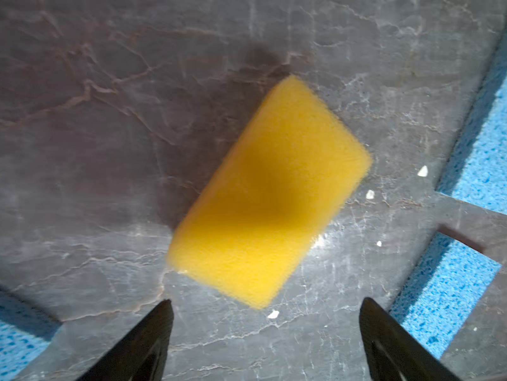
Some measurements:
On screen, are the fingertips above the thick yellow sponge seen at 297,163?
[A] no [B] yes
A
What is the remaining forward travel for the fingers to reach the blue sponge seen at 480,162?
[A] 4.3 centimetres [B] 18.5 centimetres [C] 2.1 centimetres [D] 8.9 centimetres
D
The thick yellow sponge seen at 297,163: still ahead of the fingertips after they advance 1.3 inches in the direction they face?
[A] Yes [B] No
A
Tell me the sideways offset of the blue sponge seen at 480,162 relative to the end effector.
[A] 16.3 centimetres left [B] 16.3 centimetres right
B
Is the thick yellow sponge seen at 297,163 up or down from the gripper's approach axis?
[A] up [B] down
A
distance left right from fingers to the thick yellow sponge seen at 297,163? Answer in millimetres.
18 millimetres right
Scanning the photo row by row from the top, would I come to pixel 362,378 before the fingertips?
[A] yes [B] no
B
